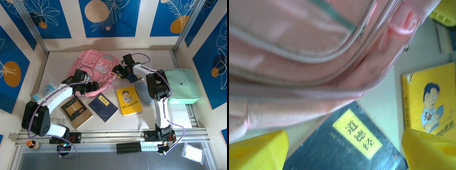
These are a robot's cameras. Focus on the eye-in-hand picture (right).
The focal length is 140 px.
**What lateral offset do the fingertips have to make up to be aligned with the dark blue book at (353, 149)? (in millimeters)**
Right 13 millimeters

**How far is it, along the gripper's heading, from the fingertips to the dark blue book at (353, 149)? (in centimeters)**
7.1 centimeters

